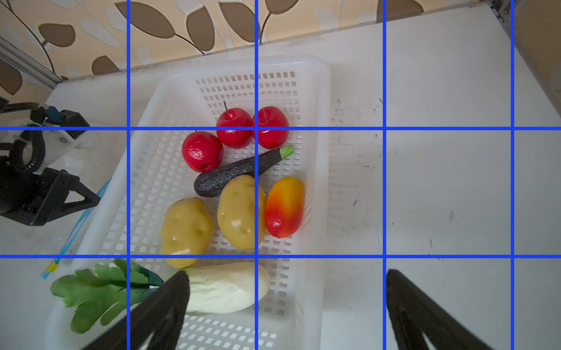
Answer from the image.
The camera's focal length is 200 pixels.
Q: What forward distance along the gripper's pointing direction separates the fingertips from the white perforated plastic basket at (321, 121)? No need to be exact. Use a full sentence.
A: The along-axis distance from the fingertips to the white perforated plastic basket at (321, 121) works out to 16 centimeters.
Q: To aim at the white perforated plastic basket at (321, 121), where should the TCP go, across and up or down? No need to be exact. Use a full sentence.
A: The planar move that aligns the end effector with the white perforated plastic basket at (321, 121) is 4 centimeters to the right and 3 centimeters up.
